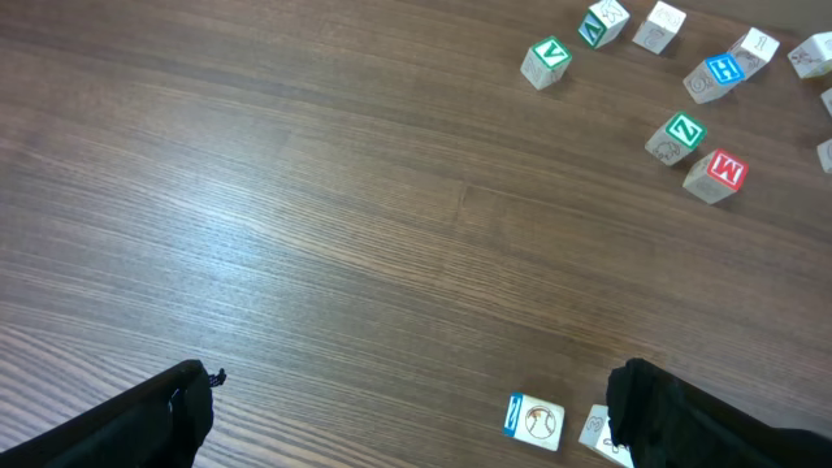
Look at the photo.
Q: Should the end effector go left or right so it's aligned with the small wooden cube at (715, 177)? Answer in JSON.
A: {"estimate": "right"}
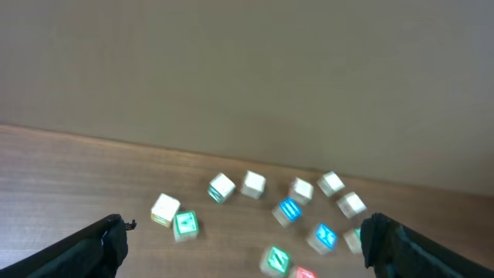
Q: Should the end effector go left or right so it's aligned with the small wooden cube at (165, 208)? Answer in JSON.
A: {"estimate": "left"}
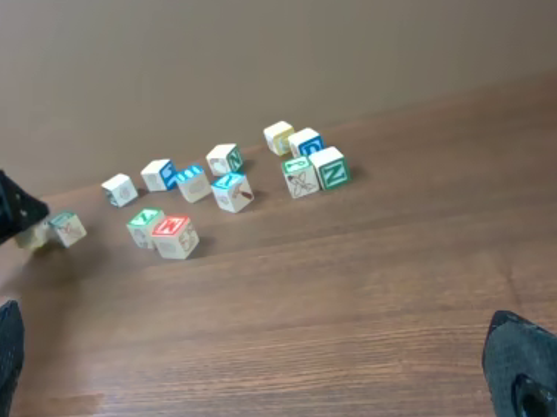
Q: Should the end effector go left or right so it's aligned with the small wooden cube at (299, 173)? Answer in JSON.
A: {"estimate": "right"}
